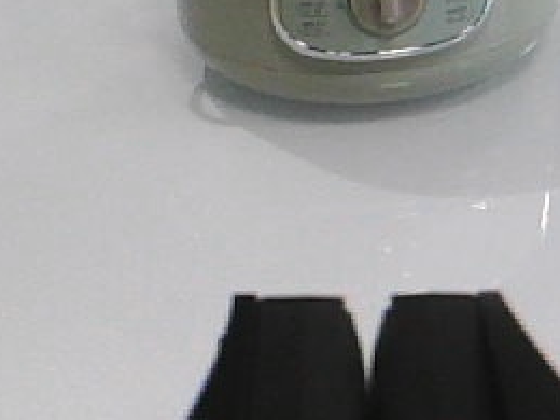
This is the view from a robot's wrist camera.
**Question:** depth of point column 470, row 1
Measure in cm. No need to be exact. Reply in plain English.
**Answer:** Measured from the camera, point column 470, row 1 is 57 cm away.

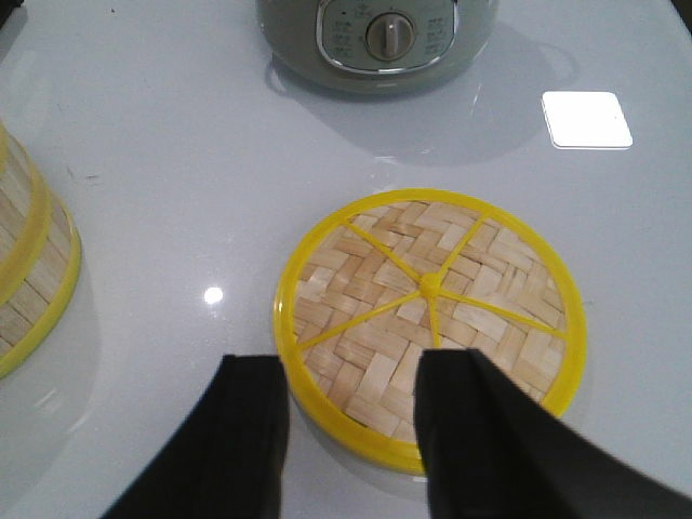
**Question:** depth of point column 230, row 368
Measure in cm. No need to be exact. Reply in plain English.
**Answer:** Measured from the camera, point column 230, row 368 is 11 cm away.

